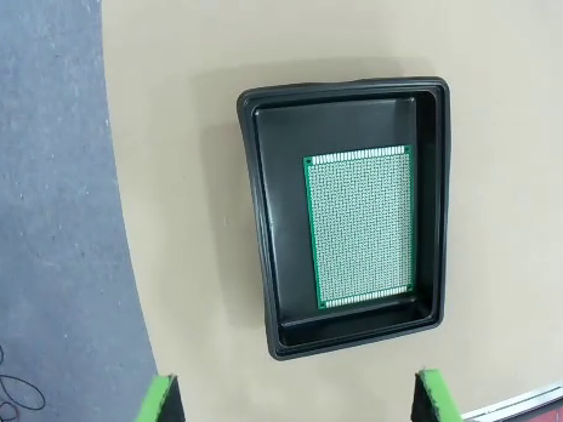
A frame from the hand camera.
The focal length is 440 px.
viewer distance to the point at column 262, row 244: 0.278m
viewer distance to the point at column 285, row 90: 0.256m
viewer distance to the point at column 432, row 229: 0.304m
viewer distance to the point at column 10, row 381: 1.257m
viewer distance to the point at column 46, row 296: 1.190m
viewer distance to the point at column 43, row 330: 1.219m
